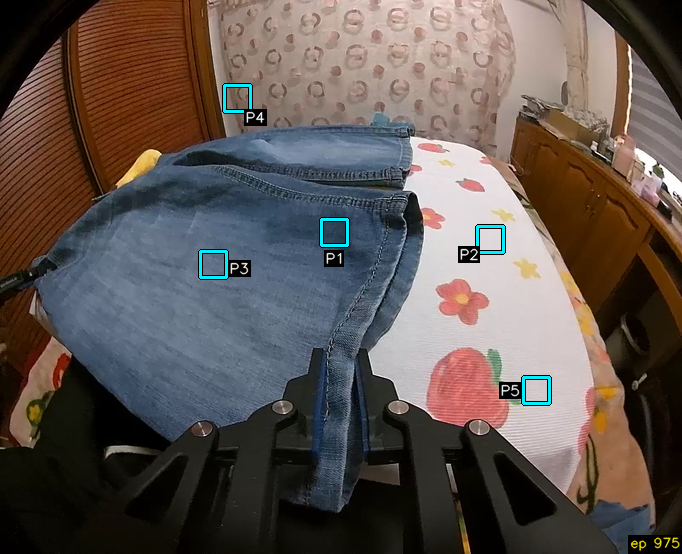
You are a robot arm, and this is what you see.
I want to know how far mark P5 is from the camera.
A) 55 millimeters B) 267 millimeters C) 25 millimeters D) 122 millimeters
D
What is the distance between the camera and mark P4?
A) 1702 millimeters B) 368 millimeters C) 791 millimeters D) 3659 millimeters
A
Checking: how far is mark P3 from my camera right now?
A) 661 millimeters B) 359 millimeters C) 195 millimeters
C
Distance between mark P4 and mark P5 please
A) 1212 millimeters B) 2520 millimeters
B
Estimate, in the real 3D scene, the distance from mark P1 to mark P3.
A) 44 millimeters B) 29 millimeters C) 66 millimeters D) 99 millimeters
D
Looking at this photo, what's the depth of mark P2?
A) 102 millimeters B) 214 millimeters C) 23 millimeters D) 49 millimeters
B
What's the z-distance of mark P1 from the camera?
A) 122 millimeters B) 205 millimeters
B
